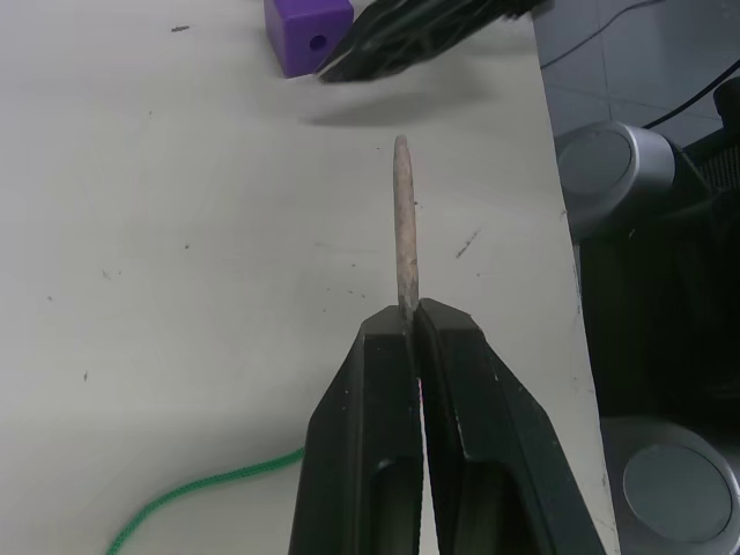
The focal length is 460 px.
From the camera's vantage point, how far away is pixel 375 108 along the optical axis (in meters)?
0.193

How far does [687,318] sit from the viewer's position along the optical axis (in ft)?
0.984

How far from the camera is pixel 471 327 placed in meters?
0.078

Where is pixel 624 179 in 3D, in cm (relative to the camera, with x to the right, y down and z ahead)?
(19.4, -7.3, 34.3)

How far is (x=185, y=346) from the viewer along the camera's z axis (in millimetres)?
145

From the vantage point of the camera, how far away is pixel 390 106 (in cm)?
19.4

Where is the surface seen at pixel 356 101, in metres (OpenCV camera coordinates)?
(-0.006, -0.074, 0.194)

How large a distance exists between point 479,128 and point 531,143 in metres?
0.024

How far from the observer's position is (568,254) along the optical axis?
0.583 ft

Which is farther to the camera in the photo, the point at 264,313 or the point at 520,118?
the point at 520,118

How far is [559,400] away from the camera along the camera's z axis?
0.511 feet

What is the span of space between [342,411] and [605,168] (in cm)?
36.1

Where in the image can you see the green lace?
[199, 485]

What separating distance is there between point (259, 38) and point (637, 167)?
286 millimetres

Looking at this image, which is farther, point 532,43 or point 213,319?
point 532,43

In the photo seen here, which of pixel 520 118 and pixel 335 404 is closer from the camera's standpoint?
pixel 335 404

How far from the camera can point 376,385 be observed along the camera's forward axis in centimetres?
6.6

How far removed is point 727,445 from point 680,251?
129 millimetres
